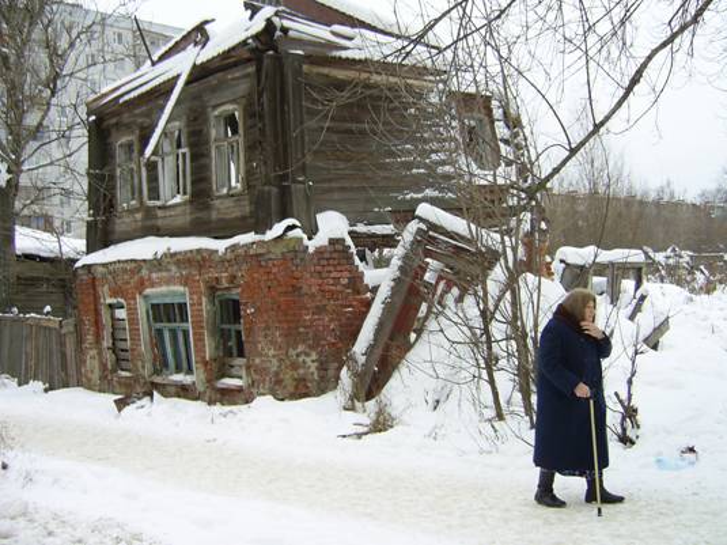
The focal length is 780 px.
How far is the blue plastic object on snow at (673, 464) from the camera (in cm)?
709.4
